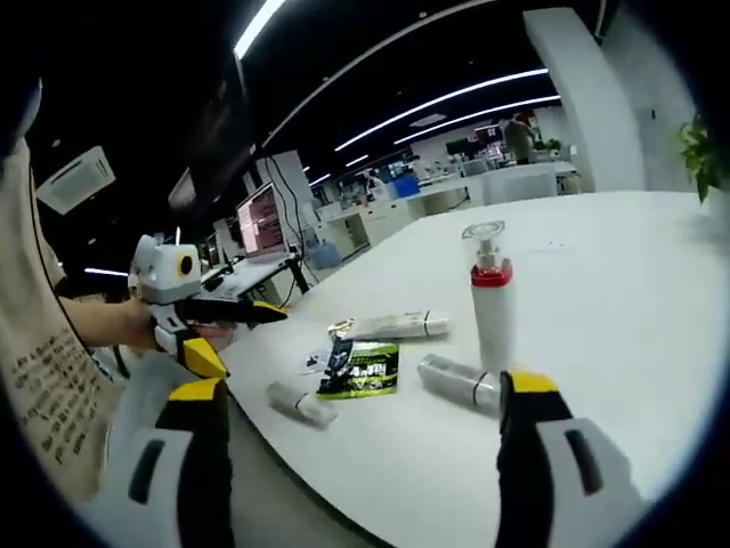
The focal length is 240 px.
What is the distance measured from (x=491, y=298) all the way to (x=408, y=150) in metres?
5.743

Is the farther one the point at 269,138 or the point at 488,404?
the point at 269,138

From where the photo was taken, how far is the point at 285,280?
2188 mm

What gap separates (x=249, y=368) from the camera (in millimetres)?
430

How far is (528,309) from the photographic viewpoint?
29.2cm

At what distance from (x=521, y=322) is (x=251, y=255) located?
902 millimetres

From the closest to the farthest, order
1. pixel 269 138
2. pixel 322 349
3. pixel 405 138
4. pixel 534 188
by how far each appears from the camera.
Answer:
pixel 322 349 → pixel 534 188 → pixel 269 138 → pixel 405 138

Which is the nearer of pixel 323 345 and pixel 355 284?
pixel 323 345

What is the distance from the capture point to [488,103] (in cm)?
372.7

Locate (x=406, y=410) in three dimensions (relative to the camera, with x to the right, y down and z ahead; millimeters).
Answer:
(49, 153, 232)

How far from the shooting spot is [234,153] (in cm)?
53.1

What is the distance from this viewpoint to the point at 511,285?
0.182 m

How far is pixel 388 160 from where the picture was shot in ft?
17.162

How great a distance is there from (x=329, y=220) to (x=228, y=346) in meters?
3.300

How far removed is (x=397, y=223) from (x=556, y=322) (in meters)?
2.720

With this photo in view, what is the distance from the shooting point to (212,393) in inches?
3.20

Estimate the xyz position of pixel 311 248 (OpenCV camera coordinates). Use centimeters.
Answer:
(-83.6, -40.5, 386.8)
